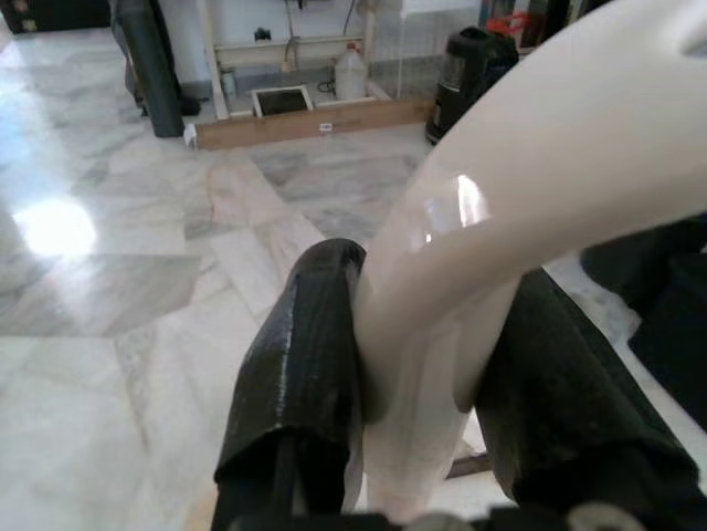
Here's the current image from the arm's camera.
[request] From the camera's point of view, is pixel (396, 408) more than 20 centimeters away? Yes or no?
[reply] No
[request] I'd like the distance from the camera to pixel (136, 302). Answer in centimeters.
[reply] The depth is 114 centimeters.
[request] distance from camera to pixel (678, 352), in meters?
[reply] 0.90 meters or so.
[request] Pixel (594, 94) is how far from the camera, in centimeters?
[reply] Close to 7 centimeters.
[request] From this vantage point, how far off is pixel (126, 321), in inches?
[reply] 43 inches or so.
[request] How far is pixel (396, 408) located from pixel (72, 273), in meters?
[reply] It comes to 1.39 meters.
